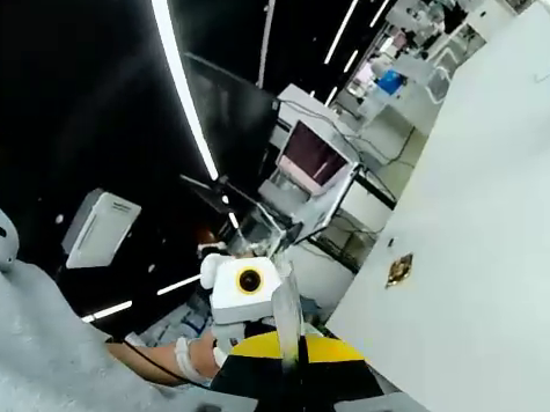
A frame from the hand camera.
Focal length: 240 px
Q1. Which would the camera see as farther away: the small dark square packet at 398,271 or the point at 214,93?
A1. The point at 214,93 lies farther out.

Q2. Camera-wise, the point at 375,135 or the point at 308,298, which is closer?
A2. The point at 308,298, by the look of it.

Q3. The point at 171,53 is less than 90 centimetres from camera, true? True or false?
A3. False

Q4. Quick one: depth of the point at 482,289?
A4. About 19 centimetres from the camera.

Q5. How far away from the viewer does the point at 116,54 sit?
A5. It's 148 centimetres away.

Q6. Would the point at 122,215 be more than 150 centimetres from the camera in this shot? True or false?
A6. True

